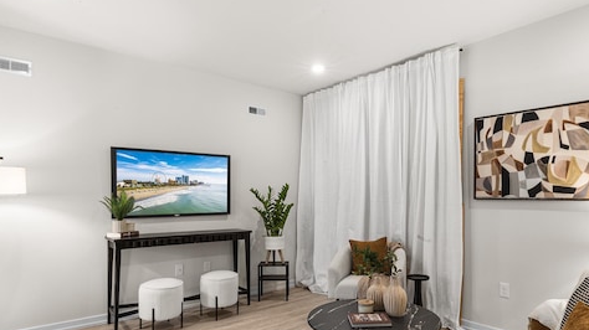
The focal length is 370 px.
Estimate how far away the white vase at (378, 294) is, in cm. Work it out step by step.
Opposite edges: (380, 274), (375, 310)
Real size ~ 25.6 cm
Size in the image = sqrt((380 - 375)**2 + (310 - 274)**2) = 36 px
Depth = focal length * real size / size in the image = 370 * 25.6 / 36 = 263.1 cm
